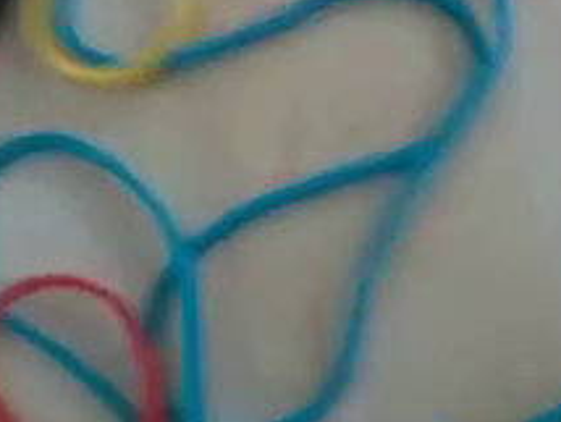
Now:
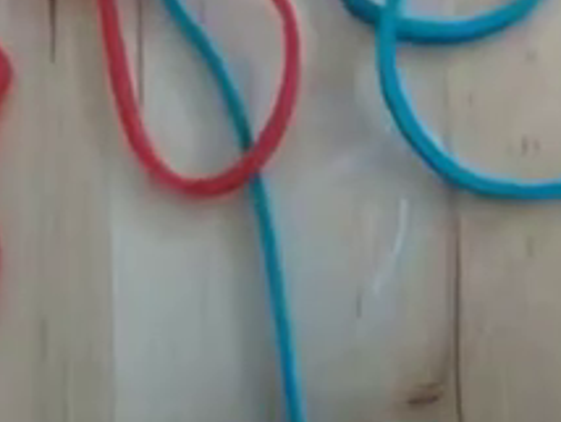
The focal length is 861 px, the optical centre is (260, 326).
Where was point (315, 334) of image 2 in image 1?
out of view
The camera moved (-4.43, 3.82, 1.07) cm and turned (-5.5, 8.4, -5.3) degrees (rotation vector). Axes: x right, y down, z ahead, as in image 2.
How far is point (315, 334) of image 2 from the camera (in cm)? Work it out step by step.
Same point in image 1: out of view, so can't triangulate
Depth by eye ≈ 10.4 cm
